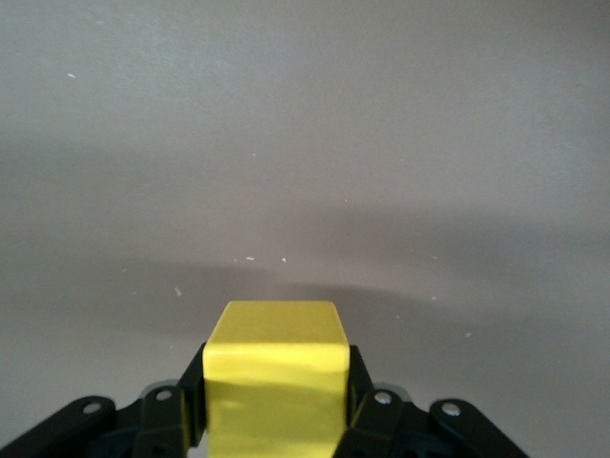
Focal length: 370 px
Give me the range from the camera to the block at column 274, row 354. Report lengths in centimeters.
12.9
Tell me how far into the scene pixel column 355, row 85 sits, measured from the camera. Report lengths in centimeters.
21.1
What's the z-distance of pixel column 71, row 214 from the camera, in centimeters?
23.5
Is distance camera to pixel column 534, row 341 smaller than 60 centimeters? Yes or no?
Yes.
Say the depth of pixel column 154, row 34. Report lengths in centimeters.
20.8
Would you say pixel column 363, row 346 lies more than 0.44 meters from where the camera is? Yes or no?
No.
